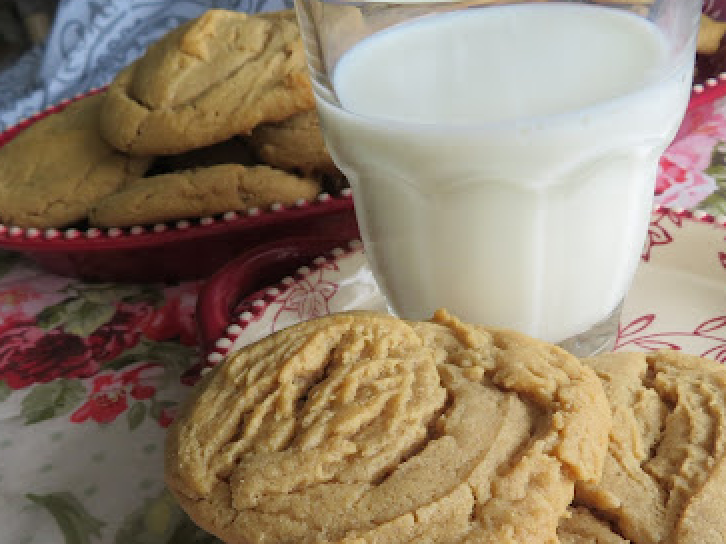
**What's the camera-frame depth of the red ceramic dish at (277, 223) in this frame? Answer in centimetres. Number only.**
36.7

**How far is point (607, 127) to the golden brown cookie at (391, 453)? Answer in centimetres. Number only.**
9.1

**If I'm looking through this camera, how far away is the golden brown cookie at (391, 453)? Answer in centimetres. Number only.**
23.0

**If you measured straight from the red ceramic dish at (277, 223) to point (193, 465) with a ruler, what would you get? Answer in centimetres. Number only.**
14.5

